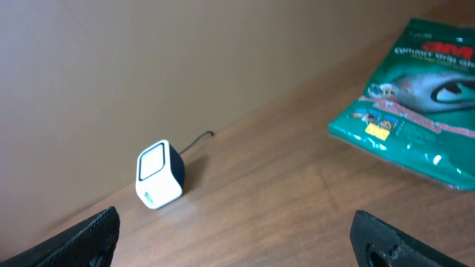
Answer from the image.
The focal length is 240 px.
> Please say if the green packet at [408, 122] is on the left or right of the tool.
right
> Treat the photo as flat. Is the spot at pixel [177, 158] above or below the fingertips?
above
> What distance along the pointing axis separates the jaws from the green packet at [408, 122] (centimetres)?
17.7
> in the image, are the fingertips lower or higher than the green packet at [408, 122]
lower
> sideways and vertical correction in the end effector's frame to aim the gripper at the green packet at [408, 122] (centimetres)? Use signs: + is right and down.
[19.2, 2.8]
